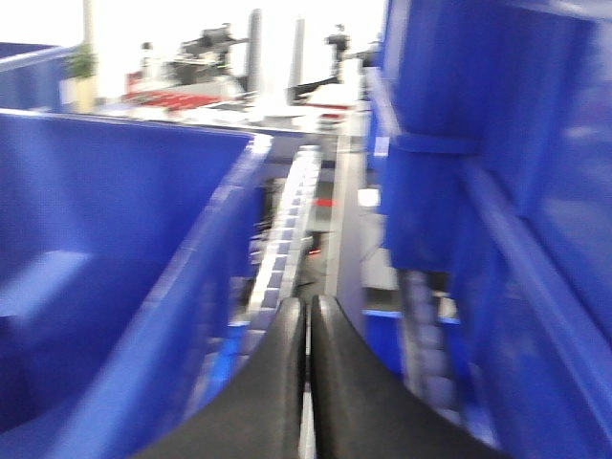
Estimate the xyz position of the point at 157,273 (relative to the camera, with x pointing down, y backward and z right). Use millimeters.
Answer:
(67, -550, -171)

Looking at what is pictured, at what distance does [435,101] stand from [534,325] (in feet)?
0.84

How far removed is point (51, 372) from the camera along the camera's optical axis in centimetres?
41.1

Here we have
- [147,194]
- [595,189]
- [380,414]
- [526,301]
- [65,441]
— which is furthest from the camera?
[147,194]

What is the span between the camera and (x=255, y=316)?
50.4 cm

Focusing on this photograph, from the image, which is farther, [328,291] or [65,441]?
[328,291]

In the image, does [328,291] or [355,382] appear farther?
[328,291]

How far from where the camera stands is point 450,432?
0.07 metres

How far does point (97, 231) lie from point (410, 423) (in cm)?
56.0

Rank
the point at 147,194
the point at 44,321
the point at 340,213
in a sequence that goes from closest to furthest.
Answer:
the point at 44,321
the point at 147,194
the point at 340,213

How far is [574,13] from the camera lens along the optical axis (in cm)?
28.9

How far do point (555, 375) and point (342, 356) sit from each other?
10.63 inches

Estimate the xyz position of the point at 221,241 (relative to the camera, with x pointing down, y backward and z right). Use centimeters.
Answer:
(1.8, -32.3, -5.7)

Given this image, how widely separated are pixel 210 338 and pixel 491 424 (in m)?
0.24

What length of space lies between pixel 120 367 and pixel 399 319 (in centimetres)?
37.9

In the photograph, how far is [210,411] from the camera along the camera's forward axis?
0.07 meters

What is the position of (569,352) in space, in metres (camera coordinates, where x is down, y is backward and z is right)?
(0.072, -0.251, 0.138)

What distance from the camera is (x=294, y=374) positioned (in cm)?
8.3

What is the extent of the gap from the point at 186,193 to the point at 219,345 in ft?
0.59

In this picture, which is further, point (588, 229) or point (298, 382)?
point (588, 229)

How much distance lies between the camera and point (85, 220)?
557 millimetres

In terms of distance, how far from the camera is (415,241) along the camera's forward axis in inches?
22.00

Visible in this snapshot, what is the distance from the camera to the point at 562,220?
0.32 m
